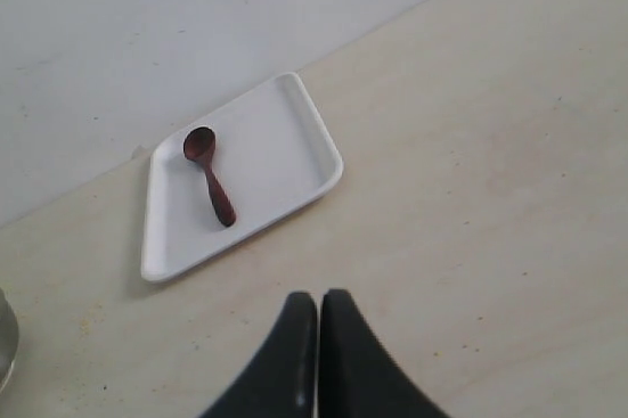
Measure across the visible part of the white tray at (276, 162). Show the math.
Physical span ~ 19.6 cm
Edge pixels: (144, 221), (322, 123)
Span in pixels = sqrt((322 - 144)**2 + (221 - 123)**2) = 203 px
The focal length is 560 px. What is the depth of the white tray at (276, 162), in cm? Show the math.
Distance = focal length * physical span / span in pixels = 560 * 19.6 / 203 = 54.1 cm
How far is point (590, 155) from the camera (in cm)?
36.5
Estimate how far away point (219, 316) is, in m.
0.412
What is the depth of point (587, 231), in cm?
32.4
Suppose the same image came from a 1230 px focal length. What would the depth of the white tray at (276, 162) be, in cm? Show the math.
Distance = focal length * physical span / span in pixels = 1230 * 19.6 / 203 = 118.8 cm
